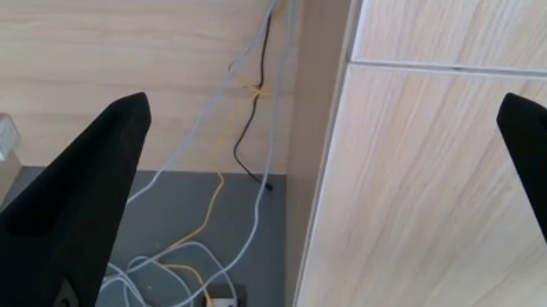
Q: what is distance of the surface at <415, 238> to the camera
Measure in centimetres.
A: 58.5 centimetres
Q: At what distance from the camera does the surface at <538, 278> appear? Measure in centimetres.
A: 64.9 centimetres
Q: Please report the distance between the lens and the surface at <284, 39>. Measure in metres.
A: 0.933 metres
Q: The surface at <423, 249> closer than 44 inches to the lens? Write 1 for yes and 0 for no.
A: 1
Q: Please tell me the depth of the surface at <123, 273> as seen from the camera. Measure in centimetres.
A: 110.2 centimetres
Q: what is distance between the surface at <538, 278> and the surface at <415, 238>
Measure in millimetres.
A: 211 millimetres
